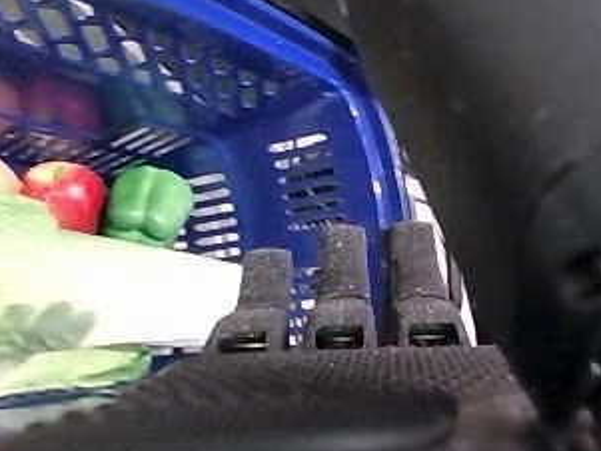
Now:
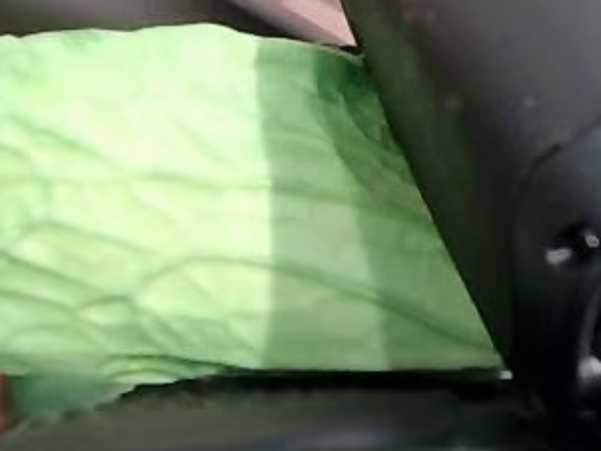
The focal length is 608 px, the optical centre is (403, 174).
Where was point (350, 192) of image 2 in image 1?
out of view
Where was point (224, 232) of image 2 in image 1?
out of view
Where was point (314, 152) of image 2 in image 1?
out of view
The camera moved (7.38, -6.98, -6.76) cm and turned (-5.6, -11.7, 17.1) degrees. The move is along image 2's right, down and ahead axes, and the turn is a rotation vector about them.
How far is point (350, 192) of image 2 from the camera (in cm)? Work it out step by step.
In image 1: out of view, so can't triangulate
Depth by eye ≈ 8.8 cm
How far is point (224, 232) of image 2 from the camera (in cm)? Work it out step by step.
In image 1: out of view, so can't triangulate
Depth by eye ≈ 8.9 cm
